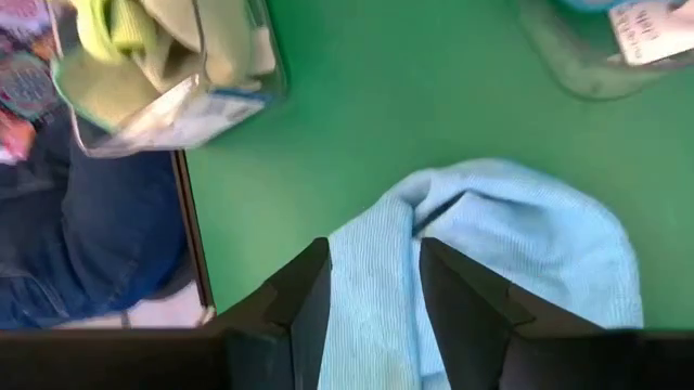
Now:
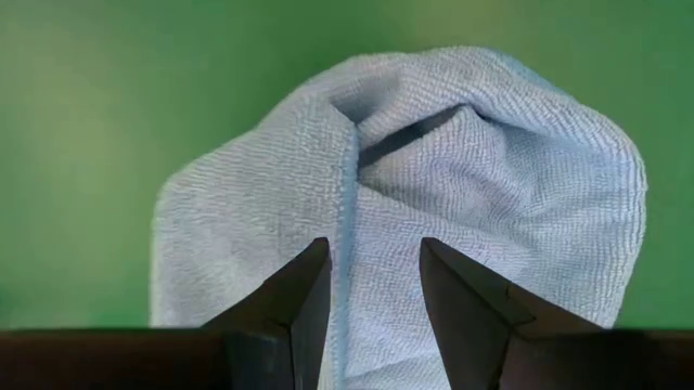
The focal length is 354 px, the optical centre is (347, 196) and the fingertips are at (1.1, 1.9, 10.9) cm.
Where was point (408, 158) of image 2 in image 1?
[440, 222]
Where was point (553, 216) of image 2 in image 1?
[568, 261]
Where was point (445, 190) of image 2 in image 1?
[468, 242]
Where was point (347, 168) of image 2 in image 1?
[405, 231]
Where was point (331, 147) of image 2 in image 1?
[397, 220]
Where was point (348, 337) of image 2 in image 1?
[419, 343]
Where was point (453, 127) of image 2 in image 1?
[462, 203]
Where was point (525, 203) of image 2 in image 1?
[541, 253]
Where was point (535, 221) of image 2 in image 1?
[556, 266]
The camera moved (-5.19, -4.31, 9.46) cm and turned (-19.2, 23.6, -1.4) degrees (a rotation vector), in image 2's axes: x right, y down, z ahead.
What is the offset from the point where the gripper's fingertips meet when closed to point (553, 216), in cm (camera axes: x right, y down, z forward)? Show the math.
Match in image 1: (568, 261)
Lens distortion: small
With the camera's turn undone = (568, 261) rotated by (19.2, -23.6, 1.4) degrees = (398, 142)
Disparity in x = 398 - 553 = -155 px
Pixels from centre = 398 - 347 = 51 px
Depth = (focal length * move right - pixels from centre * move ahead) / disparity = (354 * (-5.19) - 51 * 9.46) / (-155) = (-1837.26 - 482.46) / (-155) = -2319.72 / (-155) = 15.0 cm
Right of the camera = (x - centre x) * depth / focal length = (553 - 347) * 15.0 / 354 = 8.7 cm
Down from the camera = (y - centre y) * depth / focal length = (216 - 196) * 15.0 / 354 = 0.8 cm
Offset = (right, down, depth) - fingertips = (8.7, 0.8, 15.0) - (1.1, 1.9, 10.9) = (7.6, -1.1, 4.1) cm
Between the fingers? no
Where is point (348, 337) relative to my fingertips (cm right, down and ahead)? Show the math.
Match in image 1: (419, 343)
Lens distortion: small
With the camera's turn undone = (419, 343) rotated by (19.2, -23.6, 1.4) degrees = (268, 215)
Disparity in y = 215 - 337 = -122 px
Pixels from centre = 215 - 196 = 19 px
Depth = (focal length * move down - pixels from centre * move ahead) / disparity = (354 * (-4.31) - 19 * 9.46) / (-122) = (-1525.74 - 179.74) / (-122) = -1705.48 / (-122) = 14.0 cm
Right of the camera = (x - centre x) * depth / focal length = (348 - 347) * 14.0 / 354 = 0.0 cm
Down from the camera = (y - centre y) * depth / focal length = (337 - 196) * 14.0 / 354 = 5.6 cm
Offset = (right, down, depth) - fingertips = (0.0, 5.6, 14.0) - (1.1, 1.9, 10.9) = (-1.1, 3.7, 3.1) cm
Between the fingers? no
